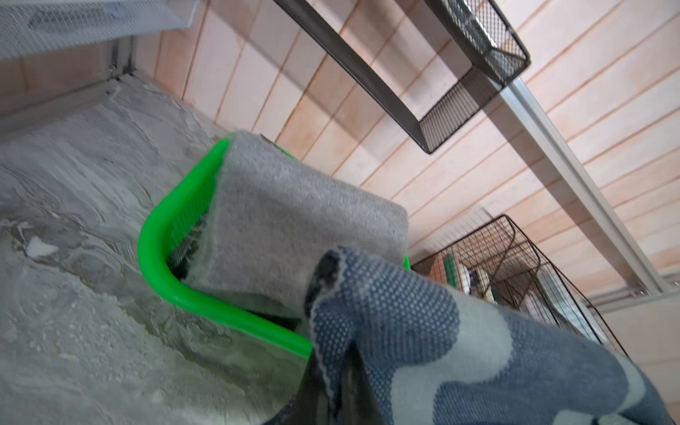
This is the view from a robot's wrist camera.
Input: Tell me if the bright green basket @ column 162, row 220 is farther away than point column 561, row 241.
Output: Nope.
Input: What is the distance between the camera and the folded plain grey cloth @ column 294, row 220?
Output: About 28.6 centimeters.
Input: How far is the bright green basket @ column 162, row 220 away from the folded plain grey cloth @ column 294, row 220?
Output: They're about 12.9 centimeters apart.
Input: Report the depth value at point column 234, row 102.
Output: Close to 46.3 centimeters.
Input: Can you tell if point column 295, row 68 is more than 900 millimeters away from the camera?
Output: Nope.
